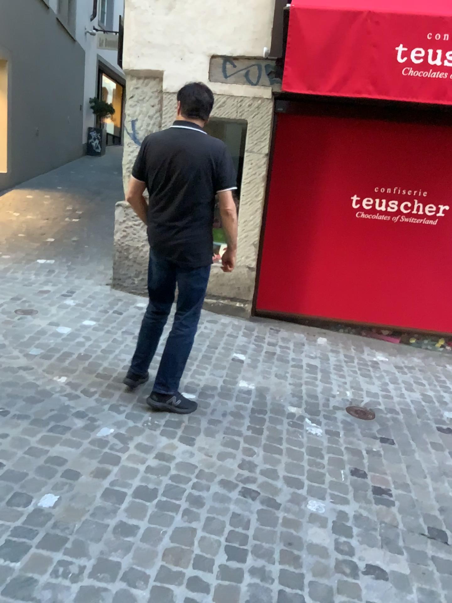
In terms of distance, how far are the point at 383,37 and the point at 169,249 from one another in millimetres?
2151

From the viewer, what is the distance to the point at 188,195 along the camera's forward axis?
250cm

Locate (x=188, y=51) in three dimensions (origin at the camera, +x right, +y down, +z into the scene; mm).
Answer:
(-310, -2044, 4250)

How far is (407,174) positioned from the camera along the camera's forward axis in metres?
4.45

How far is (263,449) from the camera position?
256cm

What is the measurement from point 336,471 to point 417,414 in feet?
3.51

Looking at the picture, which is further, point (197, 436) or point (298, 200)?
point (298, 200)

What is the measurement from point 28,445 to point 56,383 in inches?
26.4

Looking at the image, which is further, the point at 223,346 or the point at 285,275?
the point at 285,275

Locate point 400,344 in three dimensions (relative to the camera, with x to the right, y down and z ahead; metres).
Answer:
(1.61, 0.45, 4.64)

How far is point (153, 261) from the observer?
2768 mm

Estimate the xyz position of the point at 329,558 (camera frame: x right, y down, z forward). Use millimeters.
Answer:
(388, 977, 1874)

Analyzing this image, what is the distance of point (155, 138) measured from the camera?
253 centimetres

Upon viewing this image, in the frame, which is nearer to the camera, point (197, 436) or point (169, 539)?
point (169, 539)

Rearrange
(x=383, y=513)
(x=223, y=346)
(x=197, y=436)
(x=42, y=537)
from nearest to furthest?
(x=42, y=537) → (x=383, y=513) → (x=197, y=436) → (x=223, y=346)

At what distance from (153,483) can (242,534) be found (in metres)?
0.45

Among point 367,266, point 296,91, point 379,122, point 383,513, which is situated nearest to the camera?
point 383,513

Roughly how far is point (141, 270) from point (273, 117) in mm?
1819

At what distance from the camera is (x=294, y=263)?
4.73 meters

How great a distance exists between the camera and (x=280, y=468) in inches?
95.1

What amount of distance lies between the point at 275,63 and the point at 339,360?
8.13 ft

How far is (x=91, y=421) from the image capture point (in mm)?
2557

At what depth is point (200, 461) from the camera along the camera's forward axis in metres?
2.36
